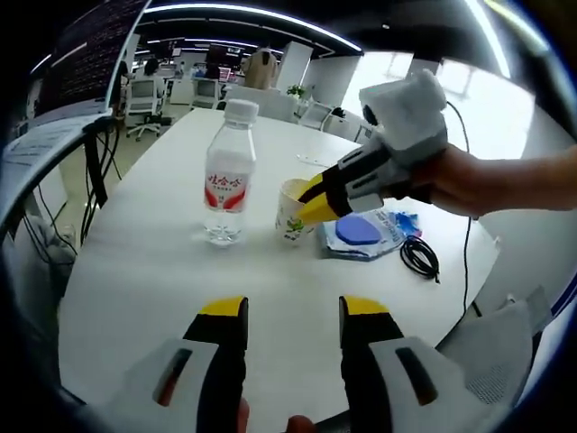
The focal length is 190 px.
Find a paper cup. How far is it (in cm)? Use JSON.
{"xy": [291, 230], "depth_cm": 25.6}
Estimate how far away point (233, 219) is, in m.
0.214
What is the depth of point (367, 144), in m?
0.200
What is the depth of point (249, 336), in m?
0.158
